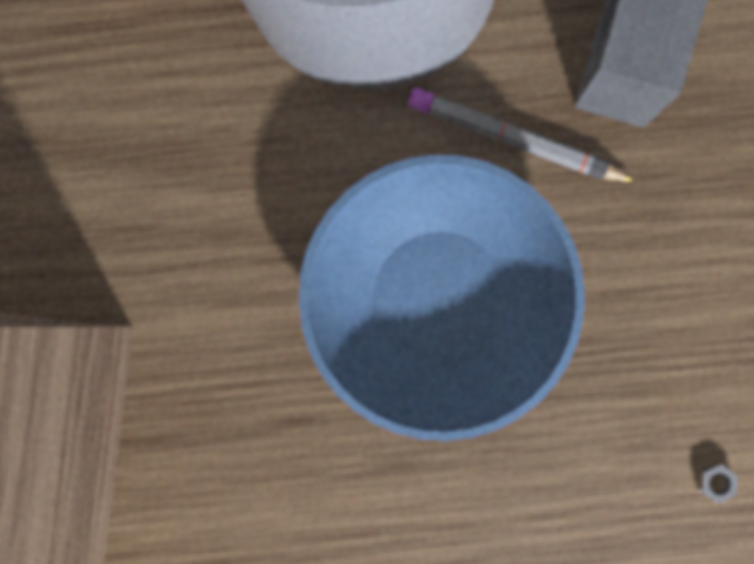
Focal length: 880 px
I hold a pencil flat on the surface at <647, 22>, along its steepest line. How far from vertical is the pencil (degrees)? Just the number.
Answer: 90
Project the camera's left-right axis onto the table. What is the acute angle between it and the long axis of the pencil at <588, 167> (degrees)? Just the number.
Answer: 21
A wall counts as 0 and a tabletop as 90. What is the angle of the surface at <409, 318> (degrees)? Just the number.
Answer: 90
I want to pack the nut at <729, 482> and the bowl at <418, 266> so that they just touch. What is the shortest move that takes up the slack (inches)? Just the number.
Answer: 2.9
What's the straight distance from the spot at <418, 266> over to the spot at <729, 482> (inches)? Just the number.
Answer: 5.7
